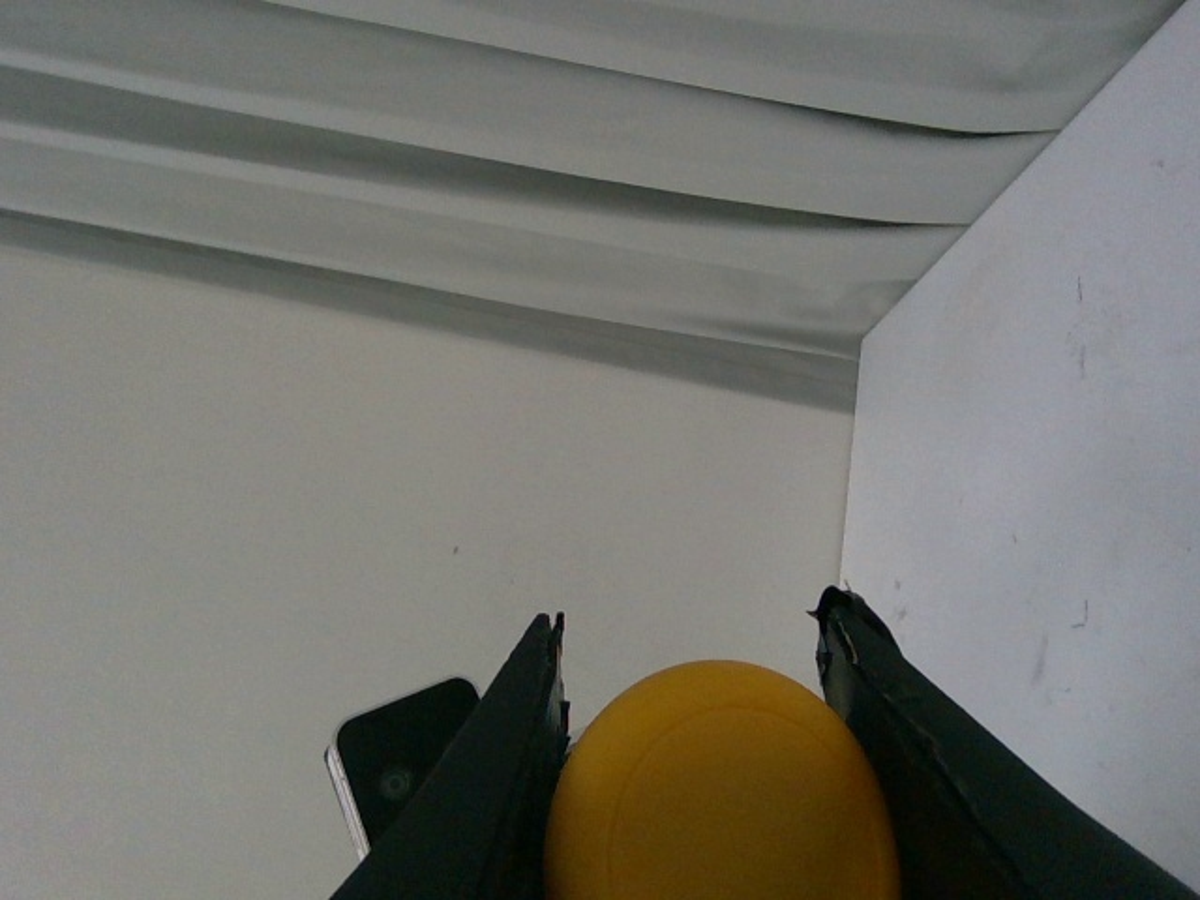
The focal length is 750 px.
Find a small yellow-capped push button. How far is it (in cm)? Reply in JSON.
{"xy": [719, 786], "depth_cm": 7.3}
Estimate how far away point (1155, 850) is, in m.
0.349
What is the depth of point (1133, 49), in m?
0.459
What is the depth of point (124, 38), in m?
0.519
